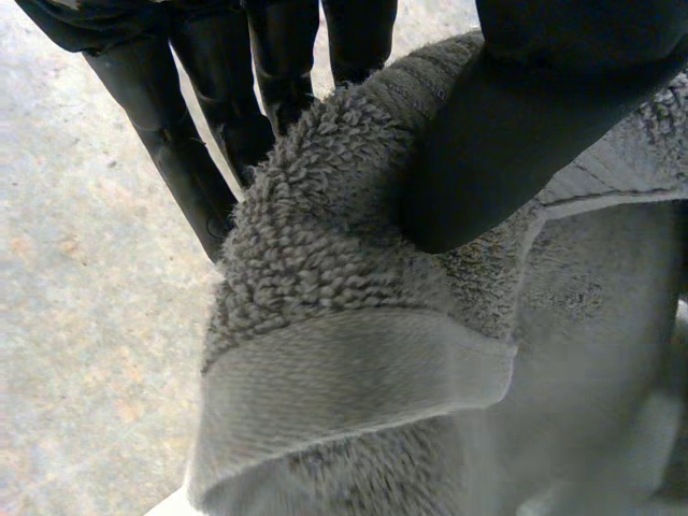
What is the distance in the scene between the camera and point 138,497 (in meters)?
0.643

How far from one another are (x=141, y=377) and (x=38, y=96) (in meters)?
0.453

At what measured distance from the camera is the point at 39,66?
2.060 ft

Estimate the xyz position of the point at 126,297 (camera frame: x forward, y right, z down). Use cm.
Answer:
(65.2, -34.0, 5.5)

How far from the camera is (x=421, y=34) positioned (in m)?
0.865

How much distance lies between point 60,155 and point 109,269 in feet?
0.608

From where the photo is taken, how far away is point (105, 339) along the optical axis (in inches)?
25.20

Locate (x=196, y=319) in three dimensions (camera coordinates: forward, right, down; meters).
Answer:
(0.685, -0.242, 0.095)

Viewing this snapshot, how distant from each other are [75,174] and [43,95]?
4.94 inches

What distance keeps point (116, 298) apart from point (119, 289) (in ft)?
0.046

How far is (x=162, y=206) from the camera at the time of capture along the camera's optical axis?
2.223 feet

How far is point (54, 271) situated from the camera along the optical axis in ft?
2.037

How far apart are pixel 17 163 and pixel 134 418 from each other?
41.8 centimetres

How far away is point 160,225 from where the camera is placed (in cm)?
67.5

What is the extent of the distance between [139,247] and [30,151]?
20.5 cm

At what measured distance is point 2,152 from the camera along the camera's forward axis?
23.88 inches

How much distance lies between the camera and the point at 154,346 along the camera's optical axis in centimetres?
66.2

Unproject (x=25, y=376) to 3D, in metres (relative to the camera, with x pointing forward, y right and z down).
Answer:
(0.602, -0.460, 0.166)
